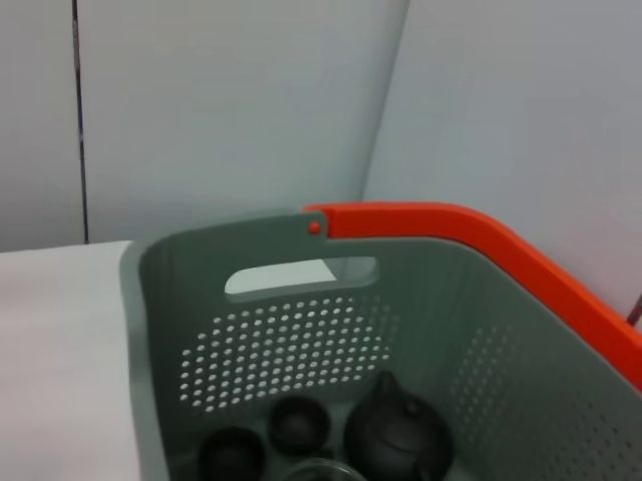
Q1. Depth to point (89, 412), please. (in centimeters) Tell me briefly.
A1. Maybe 46.7 cm.

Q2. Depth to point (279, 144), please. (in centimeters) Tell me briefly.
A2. Maybe 72.6 cm.

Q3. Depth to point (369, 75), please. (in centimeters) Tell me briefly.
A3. Maybe 71.5 cm.

